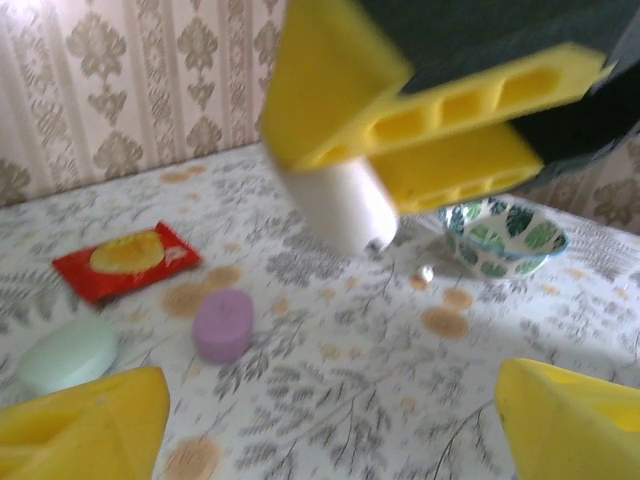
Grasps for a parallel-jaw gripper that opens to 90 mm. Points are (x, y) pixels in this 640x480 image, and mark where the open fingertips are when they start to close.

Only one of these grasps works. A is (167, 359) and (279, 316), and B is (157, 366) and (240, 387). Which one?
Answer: A

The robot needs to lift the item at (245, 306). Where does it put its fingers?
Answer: [[185, 329], [267, 336]]

